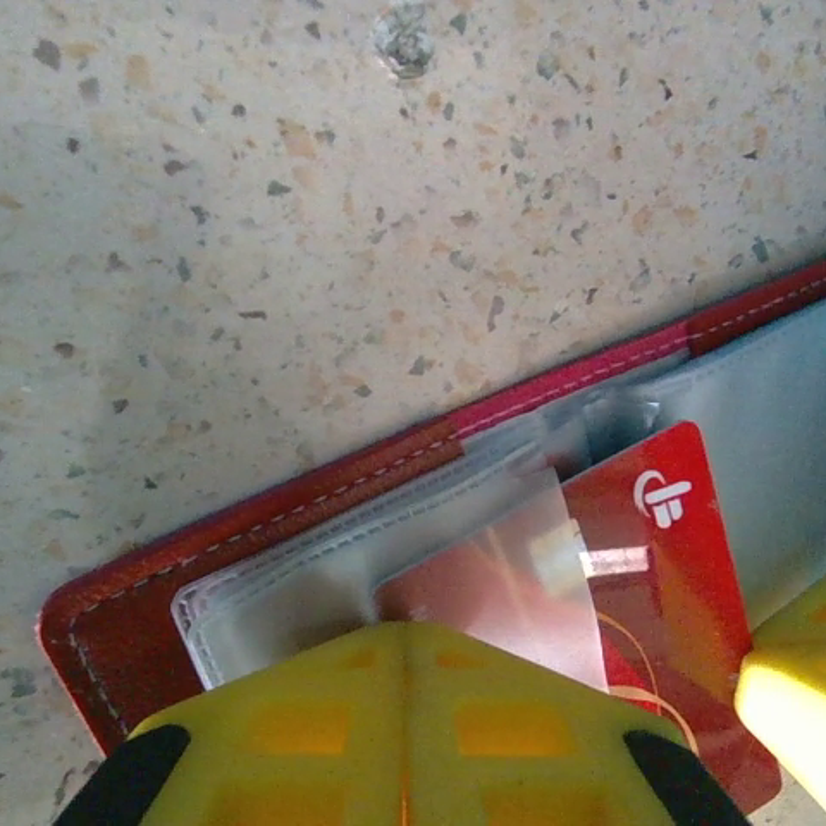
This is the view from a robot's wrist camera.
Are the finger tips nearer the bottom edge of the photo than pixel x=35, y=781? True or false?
false

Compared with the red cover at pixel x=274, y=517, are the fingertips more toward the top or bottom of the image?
bottom

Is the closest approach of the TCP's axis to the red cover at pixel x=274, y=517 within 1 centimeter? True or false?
false

